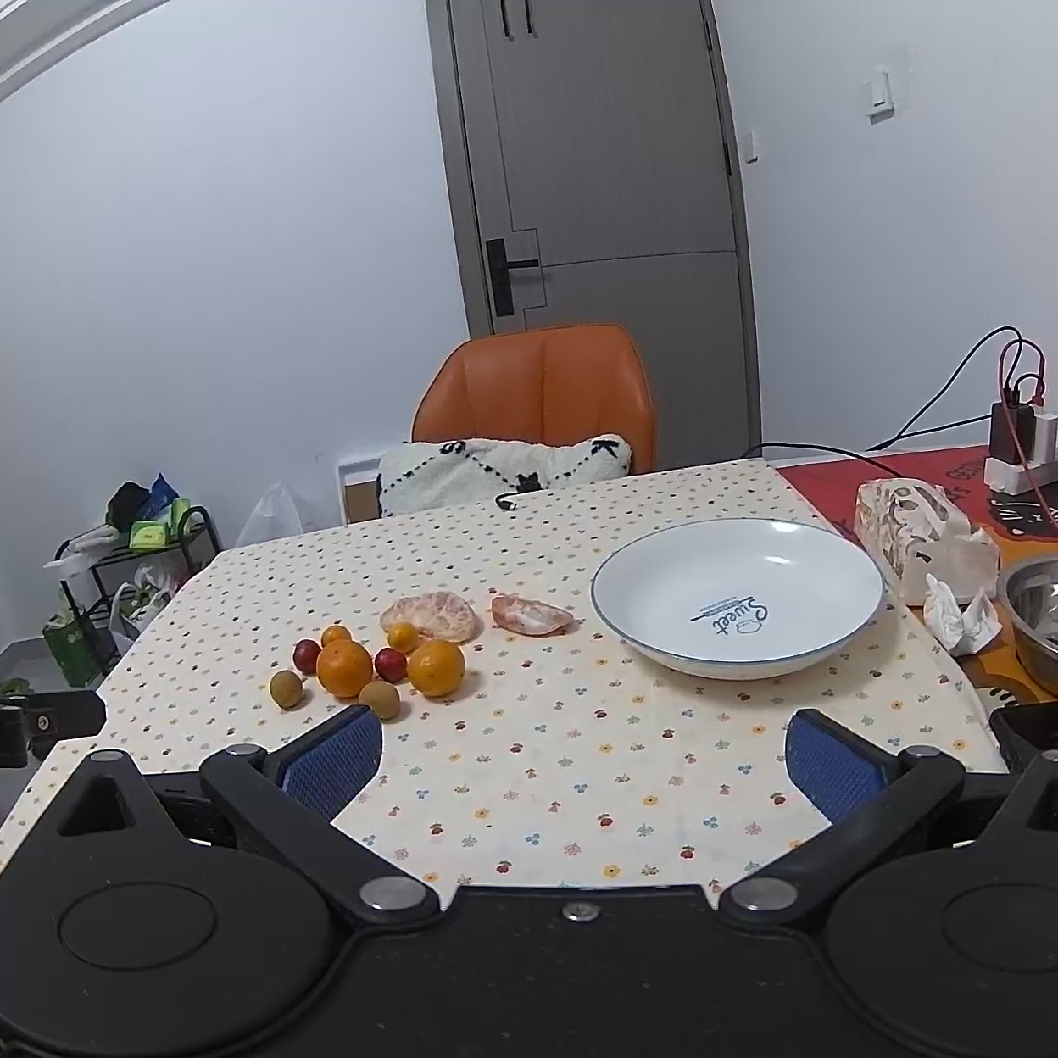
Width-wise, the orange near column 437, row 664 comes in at 0.040 m.
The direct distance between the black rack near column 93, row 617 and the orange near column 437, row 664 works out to 2.197 m.
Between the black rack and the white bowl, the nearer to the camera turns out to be the white bowl.
